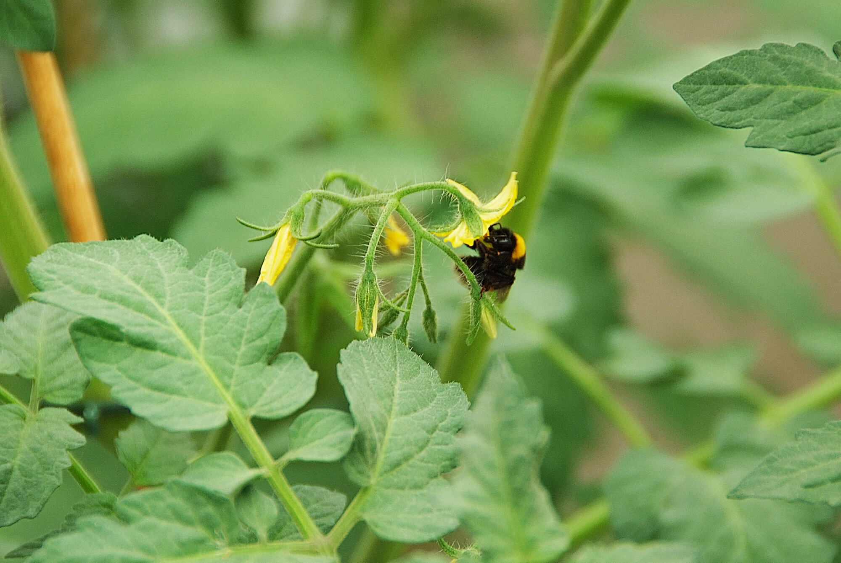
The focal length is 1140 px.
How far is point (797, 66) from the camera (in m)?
0.31
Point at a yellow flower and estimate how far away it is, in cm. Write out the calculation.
Position in the image: (482, 210)
Opposite edges: (445, 240), (516, 182)
Size in pixels = √((516 − 445)² + (240 − 182)²) = 92 px
Physical size ≈ 2.7 cm
Distance = focal length × physical size / size in pixels = 1140 × 2.7 / 92 = 33.5 cm
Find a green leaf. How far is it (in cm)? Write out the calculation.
Position in the image: (175, 331)
Opposite edges: (34, 258), (307, 399)
Size in pixels = √((307 − 34)² + (399 − 258)²) = 307 px
Physical size ≈ 8.3 cm
Distance = focal length × physical size / size in pixels = 1140 × 8.3 / 307 = 30.8 cm
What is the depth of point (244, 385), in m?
0.31
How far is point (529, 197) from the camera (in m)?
0.41
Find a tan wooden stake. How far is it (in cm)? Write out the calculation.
Position in the image: (61, 146)
Opposite edges: (33, 52), (88, 239)
Size in pixels = √((88 − 33)² + (239 − 52)²) = 195 px
Physical size ≈ 6.9 cm
Distance = focal length × physical size / size in pixels = 1140 × 6.9 / 195 = 40.3 cm
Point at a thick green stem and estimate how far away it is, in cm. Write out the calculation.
Position in the image: (275, 478)
Opposite edges: (231, 409), (318, 545)
Size in pixels = √((318 − 231)² + (545 − 409)²) = 161 px
Physical size ≈ 4.3 cm
Distance = focal length × physical size / size in pixels = 1140 × 4.3 / 161 = 30.4 cm
